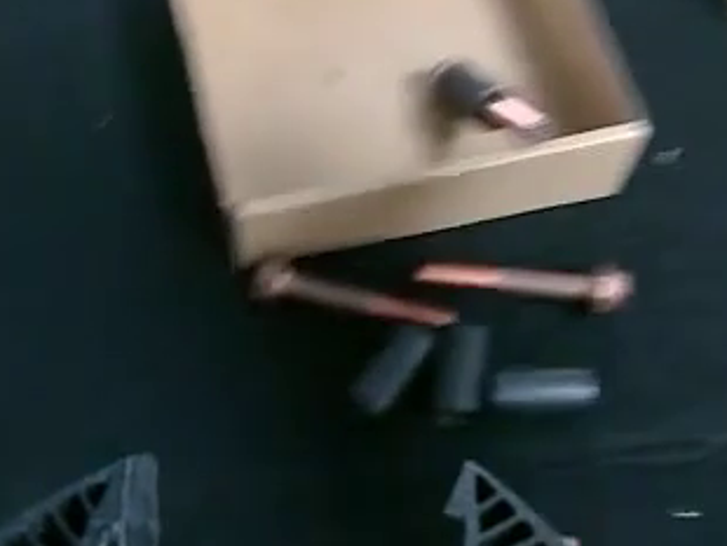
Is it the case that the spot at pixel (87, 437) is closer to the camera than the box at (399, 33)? yes
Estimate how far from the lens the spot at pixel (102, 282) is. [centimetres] around 40.1cm
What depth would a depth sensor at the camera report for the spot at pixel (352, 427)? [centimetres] around 38.2cm
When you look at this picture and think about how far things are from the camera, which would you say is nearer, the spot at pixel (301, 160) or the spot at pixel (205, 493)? the spot at pixel (205, 493)
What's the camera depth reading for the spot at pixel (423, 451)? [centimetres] around 38.1cm
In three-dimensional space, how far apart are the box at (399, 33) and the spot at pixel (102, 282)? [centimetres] around 16.8cm
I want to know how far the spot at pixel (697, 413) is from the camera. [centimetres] around 39.9cm
